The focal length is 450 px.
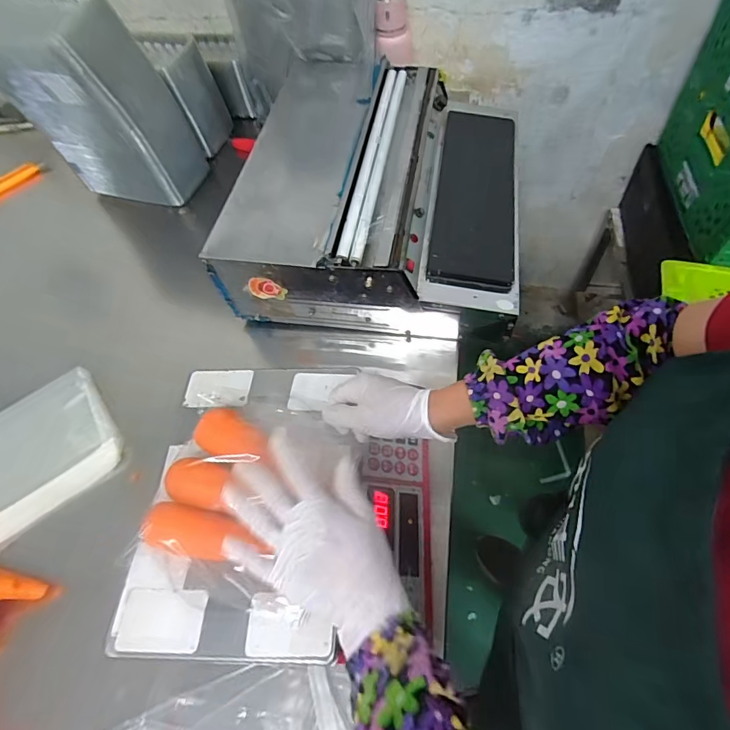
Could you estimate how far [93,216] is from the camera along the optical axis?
1.361m

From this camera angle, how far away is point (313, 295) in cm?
65.6

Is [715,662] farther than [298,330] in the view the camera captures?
No

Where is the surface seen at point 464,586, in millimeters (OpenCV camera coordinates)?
(286, 598, 1300)

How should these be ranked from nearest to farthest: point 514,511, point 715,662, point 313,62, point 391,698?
1. point 715,662
2. point 391,698
3. point 313,62
4. point 514,511

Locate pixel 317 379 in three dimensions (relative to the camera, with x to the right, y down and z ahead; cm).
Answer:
(-5.4, 1.3, 57.6)

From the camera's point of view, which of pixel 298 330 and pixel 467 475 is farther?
pixel 467 475

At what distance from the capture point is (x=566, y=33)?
758 millimetres

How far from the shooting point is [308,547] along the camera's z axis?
0.387m

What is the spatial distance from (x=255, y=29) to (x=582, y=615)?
0.969 m

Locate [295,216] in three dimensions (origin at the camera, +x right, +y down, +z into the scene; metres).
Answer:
(-0.095, -0.216, 0.639)

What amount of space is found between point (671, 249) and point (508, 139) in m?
0.419

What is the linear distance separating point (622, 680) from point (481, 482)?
47.26 inches

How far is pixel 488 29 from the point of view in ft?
2.590

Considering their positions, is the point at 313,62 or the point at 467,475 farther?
the point at 467,475

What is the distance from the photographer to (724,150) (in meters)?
0.705

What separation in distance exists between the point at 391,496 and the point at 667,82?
0.983 meters

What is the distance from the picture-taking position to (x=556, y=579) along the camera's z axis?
32.3 cm

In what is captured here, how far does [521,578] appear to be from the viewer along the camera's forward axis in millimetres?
1182

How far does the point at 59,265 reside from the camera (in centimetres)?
143.4

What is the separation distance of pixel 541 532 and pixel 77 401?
1.202 m

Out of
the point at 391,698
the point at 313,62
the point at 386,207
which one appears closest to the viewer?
the point at 391,698

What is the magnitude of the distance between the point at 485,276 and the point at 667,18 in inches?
25.31
